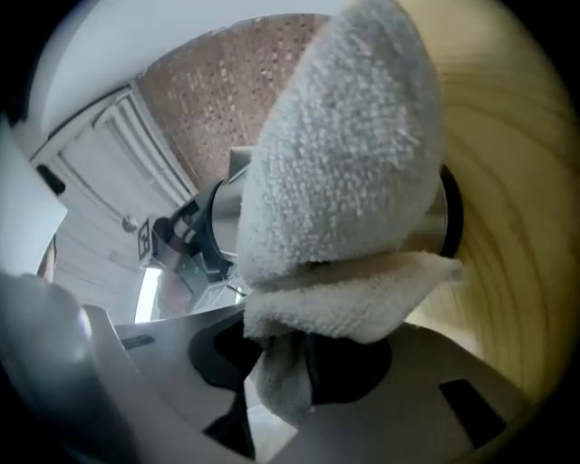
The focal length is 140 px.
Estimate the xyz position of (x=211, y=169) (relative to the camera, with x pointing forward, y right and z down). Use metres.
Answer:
(1.674, -1.092, -0.900)

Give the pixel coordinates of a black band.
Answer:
(453, 217)

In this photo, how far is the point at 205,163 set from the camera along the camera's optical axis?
159.0 cm

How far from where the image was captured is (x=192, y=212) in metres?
0.150

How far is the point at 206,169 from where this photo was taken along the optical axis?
1.682 m

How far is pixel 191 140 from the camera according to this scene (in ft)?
4.164

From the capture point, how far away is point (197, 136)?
1.242 m

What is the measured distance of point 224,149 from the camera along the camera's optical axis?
4.745 feet

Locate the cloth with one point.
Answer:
(344, 181)

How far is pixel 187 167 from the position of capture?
1.600 metres

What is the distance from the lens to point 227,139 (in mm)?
1328

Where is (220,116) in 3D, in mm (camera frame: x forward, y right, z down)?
(1088, -719, -1221)
